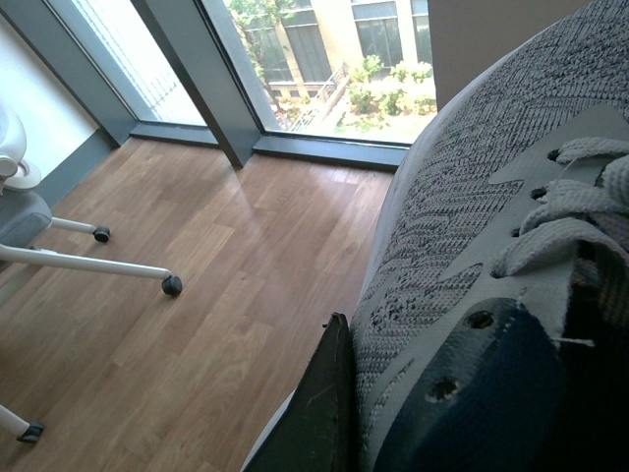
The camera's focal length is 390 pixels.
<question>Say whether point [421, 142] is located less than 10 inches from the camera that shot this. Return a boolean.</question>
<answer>True</answer>
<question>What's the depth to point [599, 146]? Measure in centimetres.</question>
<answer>About 8.6 centimetres.</answer>
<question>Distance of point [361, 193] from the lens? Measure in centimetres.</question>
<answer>The depth is 118.5 centimetres.</answer>
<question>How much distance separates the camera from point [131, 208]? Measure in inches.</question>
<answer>It's 61.1 inches away.</answer>
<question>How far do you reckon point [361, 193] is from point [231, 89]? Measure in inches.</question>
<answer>The distance is about 23.4 inches.</answer>
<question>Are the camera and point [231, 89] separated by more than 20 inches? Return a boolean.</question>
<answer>True</answer>
